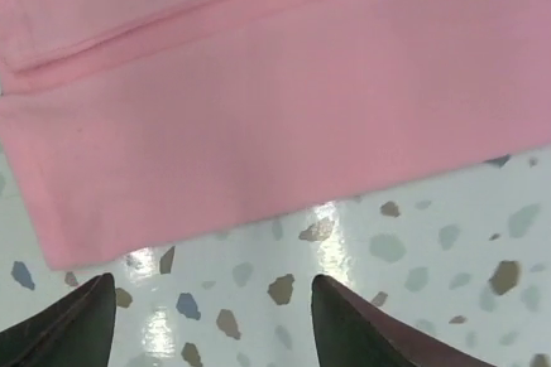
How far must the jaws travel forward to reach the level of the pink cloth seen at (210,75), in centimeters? 15.8
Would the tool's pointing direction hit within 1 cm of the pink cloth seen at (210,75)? No
